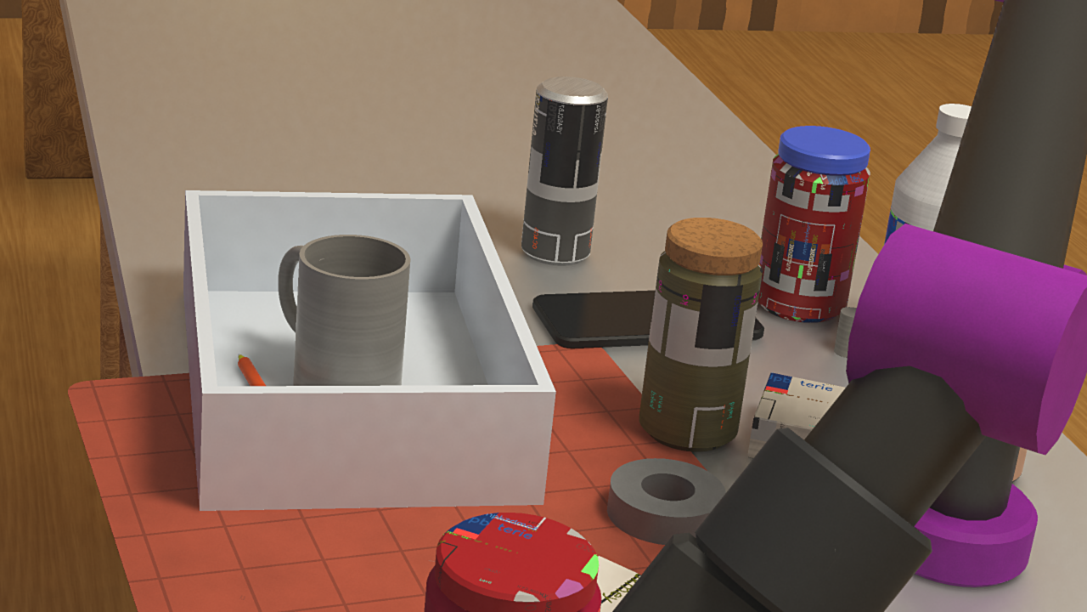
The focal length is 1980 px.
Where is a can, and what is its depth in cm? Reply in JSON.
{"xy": [564, 170], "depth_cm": 145.8}
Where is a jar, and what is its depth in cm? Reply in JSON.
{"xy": [813, 223], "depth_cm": 140.4}
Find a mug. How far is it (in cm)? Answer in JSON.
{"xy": [346, 310], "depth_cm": 121.4}
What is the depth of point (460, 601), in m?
0.872
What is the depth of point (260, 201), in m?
1.365
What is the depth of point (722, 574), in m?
0.734
